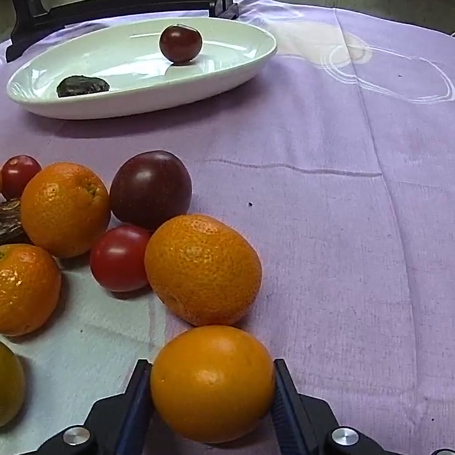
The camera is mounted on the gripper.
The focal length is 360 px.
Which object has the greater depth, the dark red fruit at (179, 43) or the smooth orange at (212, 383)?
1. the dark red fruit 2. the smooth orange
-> 1. the dark red fruit
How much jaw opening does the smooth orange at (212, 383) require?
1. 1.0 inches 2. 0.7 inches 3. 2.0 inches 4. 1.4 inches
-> 4. 1.4 inches
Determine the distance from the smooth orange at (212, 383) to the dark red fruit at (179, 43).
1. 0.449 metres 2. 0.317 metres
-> 2. 0.317 metres
